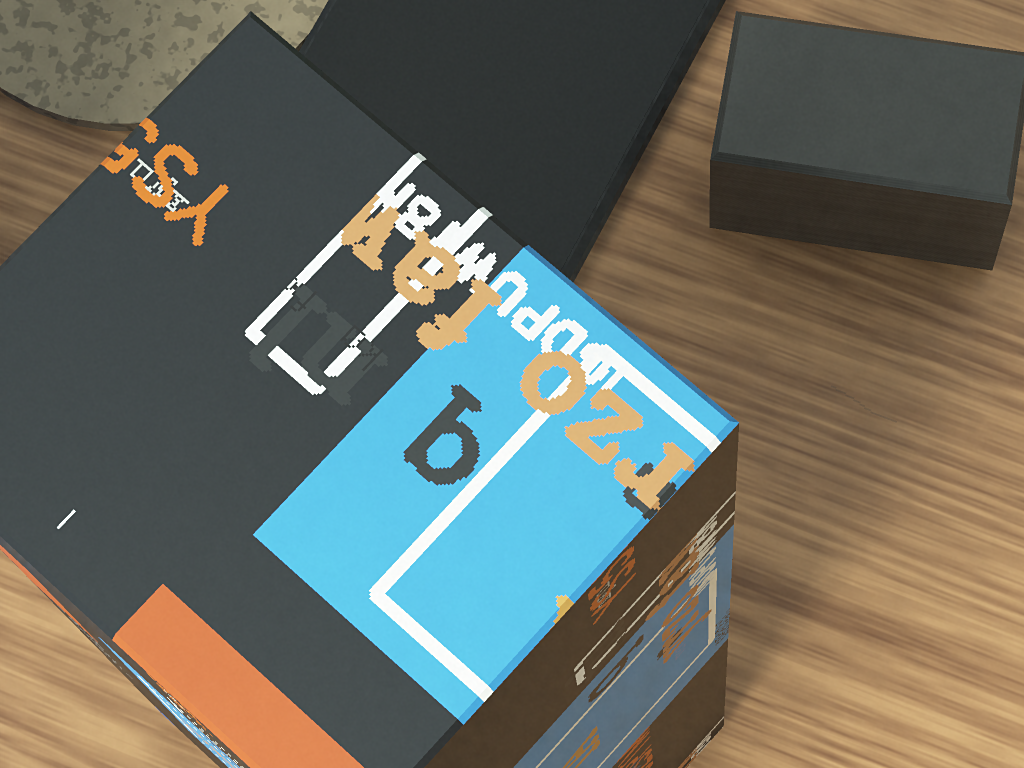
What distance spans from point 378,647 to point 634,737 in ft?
0.412

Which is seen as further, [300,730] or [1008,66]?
[1008,66]

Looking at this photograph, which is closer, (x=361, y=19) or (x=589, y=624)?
(x=589, y=624)

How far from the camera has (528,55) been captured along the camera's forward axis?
1.888ft

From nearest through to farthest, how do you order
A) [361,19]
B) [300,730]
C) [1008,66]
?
[300,730] < [1008,66] < [361,19]

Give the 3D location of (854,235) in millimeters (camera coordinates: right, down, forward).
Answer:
(65, -28, 560)

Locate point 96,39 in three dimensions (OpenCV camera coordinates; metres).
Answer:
(-0.082, -0.068, 0.587)

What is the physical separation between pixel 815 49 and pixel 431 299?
0.204 metres

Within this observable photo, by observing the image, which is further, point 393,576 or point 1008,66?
point 1008,66

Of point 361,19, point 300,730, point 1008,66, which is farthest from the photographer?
point 361,19

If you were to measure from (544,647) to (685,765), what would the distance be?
19.8cm

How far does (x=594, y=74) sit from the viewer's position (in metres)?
0.574

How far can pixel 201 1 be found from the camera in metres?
0.587

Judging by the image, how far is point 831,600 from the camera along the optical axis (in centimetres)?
55.0

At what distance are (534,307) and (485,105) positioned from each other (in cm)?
22.7

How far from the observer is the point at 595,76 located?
0.573m

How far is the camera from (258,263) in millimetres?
355

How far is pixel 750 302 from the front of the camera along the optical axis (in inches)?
22.34

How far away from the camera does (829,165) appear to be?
1.747 ft

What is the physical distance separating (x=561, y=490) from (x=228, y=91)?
0.065m

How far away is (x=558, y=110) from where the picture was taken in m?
0.572

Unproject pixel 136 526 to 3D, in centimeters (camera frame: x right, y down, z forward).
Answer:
(-4.4, 1.7, 34.6)

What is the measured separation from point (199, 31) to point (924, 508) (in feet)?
0.557
